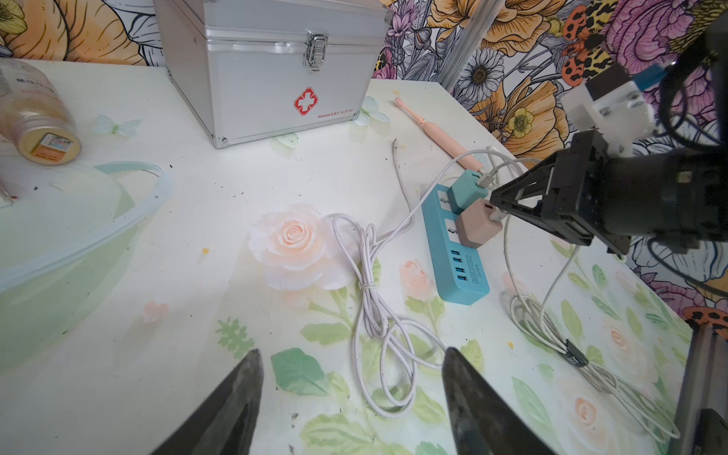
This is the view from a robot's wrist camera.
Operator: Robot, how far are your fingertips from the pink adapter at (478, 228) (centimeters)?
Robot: 26.0 centimetres
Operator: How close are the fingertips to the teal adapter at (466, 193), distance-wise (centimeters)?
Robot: 29.0 centimetres
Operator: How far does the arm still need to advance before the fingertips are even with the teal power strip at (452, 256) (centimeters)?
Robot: 19.6 centimetres
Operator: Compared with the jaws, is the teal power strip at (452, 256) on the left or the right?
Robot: Right
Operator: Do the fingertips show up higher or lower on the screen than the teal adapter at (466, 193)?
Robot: Lower
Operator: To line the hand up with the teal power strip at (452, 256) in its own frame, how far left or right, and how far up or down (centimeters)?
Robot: Right: 11.7 centimetres / down: 8.9 centimetres
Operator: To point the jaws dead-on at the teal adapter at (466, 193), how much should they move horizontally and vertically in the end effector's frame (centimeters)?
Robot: Right: 14.4 centimetres / down: 3.3 centimetres
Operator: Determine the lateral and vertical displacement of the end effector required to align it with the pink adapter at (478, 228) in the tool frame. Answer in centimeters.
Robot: Right: 14.7 centimetres / down: 5.8 centimetres
